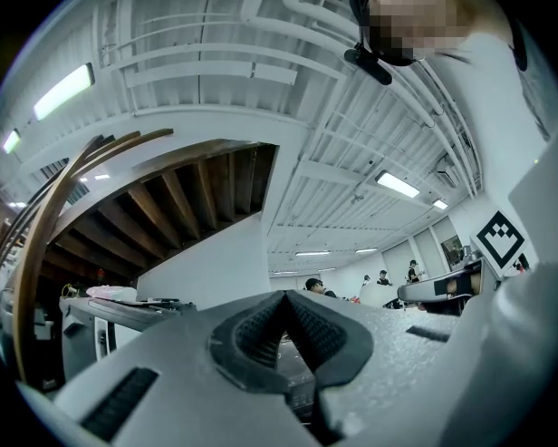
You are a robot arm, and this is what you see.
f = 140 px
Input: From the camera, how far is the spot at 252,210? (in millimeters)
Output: 2225
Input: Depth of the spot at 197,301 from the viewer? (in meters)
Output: 1.497
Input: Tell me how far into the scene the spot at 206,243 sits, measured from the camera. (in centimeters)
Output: 182.0
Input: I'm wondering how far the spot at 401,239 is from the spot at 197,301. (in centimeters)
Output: 682.6
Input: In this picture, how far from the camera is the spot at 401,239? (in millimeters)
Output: 4482
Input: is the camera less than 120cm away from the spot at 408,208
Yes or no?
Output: no
